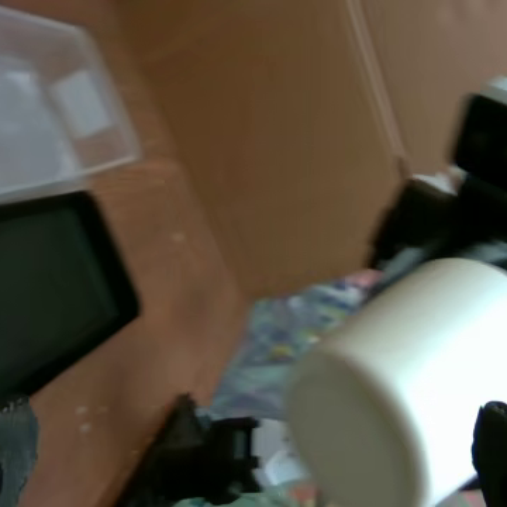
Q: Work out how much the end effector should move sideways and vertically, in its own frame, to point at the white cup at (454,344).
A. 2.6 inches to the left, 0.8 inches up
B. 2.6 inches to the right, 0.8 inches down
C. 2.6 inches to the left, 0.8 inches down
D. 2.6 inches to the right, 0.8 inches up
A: B.
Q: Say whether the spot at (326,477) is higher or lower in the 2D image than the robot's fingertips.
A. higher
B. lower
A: B.
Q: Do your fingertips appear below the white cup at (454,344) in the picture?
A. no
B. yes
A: B.
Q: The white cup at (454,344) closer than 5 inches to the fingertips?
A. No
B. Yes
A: B.
